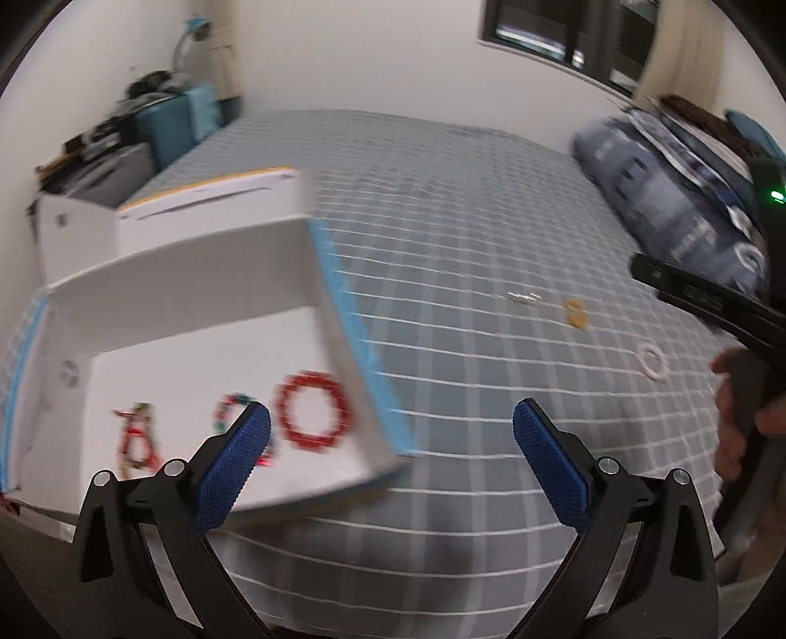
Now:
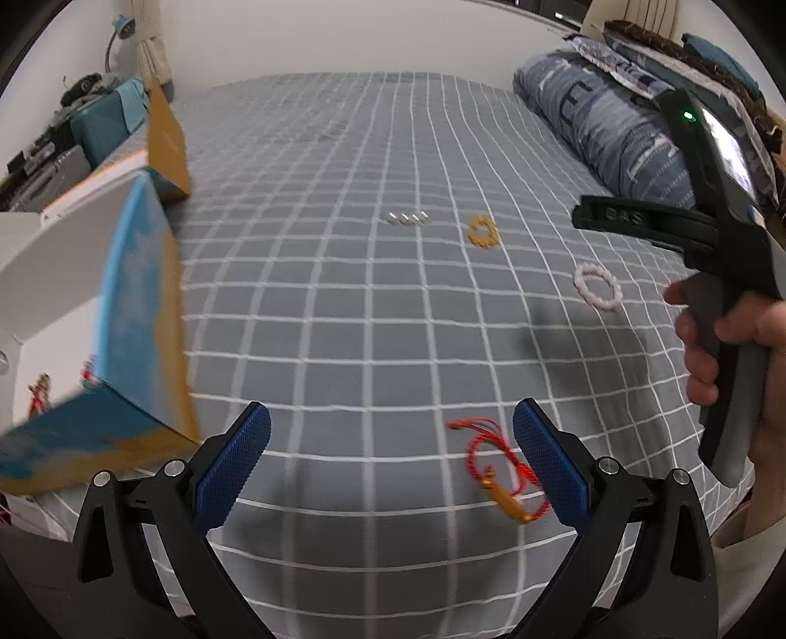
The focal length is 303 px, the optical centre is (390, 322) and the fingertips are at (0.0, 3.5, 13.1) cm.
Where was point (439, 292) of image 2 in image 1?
[556, 367]
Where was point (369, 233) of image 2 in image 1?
[495, 308]
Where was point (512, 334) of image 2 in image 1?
[601, 400]
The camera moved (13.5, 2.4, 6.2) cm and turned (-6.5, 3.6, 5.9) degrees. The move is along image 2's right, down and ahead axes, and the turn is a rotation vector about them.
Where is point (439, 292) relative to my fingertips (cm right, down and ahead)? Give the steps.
Same point in image 1: (556, 367)
Lens distortion: too large to triangulate
Estimated depth ≈ 27.2 cm
Right of the camera = (x − centre x) × depth / focal length = (439 − 390) × 27.2 / 303 = 4.4 cm
Down from the camera = (y − centre y) × depth / focal length = (292 − 322) × 27.2 / 303 = -2.7 cm
Offset = (right, down, depth) − fingertips = (4.4, -2.7, 27.2) − (0.0, 3.5, 13.1) = (4.4, -6.2, 14.1) cm
Is that point where the fingertips would close? no
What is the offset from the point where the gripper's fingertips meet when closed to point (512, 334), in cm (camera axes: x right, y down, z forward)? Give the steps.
Same point in image 1: (601, 400)
Lens distortion: too large to triangulate
Estimated depth ≈ 25.3 cm
Right of the camera ≈ 10.7 cm
Down from the camera ≈ 1.1 cm
Offset = (right, down, depth) − fingertips = (10.7, 1.1, 25.3) − (0.0, 3.5, 13.1) = (10.7, -2.4, 12.2) cm
Is that point where the fingertips would close? no
